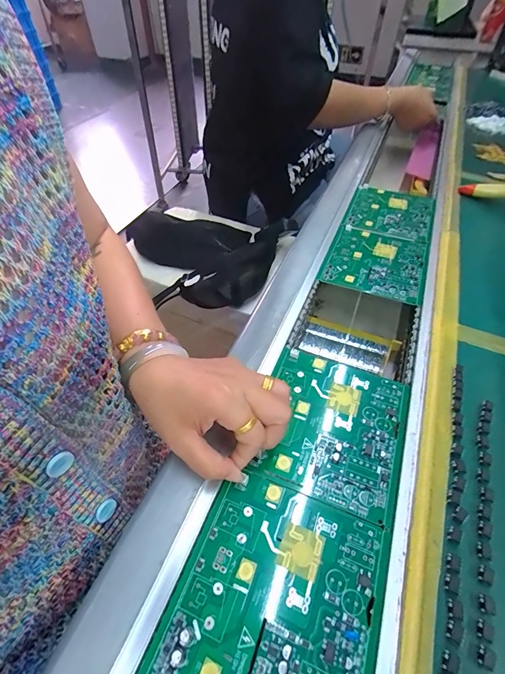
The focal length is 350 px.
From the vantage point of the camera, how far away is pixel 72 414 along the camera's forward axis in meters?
0.22

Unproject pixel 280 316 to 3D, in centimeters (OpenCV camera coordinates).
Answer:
(3.0, -2.1, 37.0)

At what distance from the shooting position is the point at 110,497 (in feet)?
0.89

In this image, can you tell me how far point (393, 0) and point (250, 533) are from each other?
7.213 feet

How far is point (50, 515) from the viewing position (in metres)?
0.23

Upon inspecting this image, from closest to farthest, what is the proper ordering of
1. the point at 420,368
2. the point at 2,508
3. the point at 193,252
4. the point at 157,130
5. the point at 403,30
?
1. the point at 2,508
2. the point at 420,368
3. the point at 193,252
4. the point at 403,30
5. the point at 157,130

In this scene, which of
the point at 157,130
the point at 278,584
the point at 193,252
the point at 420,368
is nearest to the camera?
the point at 278,584

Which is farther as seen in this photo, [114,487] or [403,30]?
[403,30]

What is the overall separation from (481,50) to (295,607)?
1.90m

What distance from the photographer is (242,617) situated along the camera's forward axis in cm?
21.6

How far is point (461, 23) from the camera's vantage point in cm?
156.0

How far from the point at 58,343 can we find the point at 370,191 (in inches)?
21.44

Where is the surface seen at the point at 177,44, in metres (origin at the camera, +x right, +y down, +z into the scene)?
(-0.360, -1.409, 1.672)

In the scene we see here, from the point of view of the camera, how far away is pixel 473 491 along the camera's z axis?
24.8 centimetres

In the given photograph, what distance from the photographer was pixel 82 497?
0.25 m

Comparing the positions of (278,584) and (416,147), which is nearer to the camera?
(278,584)

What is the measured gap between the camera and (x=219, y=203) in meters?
1.03

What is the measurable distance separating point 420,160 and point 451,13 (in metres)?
1.02

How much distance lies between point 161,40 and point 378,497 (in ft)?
5.94

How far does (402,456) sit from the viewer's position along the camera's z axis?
0.28m

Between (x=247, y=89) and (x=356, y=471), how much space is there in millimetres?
881

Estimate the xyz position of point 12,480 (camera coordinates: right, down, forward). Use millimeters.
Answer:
(-132, 79, 191)
